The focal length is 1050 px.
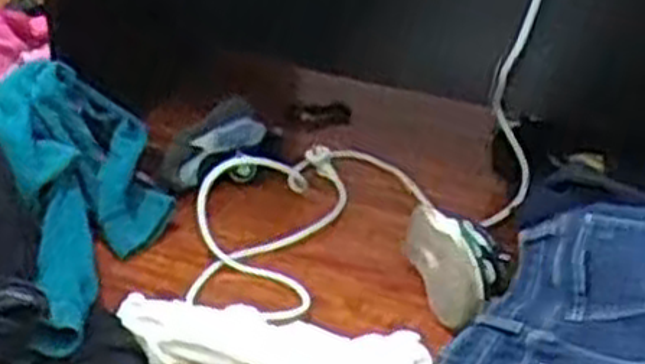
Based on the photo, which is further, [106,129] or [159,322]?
[106,129]

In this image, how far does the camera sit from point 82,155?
4.458 feet

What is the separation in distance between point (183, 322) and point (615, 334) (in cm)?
45.6

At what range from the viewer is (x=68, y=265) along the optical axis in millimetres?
1189

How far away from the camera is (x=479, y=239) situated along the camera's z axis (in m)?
1.317

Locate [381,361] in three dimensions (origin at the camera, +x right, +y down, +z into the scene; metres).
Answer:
(0.062, 0.189, 1.105)

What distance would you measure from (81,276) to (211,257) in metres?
0.203

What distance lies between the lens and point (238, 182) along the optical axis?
1.444m

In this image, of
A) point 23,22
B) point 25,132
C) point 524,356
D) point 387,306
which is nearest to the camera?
point 524,356

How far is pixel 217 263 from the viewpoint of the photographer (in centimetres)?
130.1

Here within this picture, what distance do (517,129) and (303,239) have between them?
12.66 inches

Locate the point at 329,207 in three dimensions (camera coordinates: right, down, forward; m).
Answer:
(0.010, 0.035, 1.448)

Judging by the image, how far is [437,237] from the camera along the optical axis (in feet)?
4.164

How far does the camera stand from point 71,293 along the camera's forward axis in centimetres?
114.9

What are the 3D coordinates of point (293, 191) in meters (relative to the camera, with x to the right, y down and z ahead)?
(-0.040, 0.013, 1.448)

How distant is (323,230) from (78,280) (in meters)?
0.333

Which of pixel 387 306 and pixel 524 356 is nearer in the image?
pixel 524 356

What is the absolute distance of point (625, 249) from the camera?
43.86 inches

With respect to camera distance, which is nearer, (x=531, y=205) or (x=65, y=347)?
(x=65, y=347)

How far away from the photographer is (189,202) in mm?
1373

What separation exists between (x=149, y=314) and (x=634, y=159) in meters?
0.614

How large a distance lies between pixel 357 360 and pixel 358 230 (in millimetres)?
288

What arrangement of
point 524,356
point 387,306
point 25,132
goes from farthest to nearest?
point 25,132
point 387,306
point 524,356
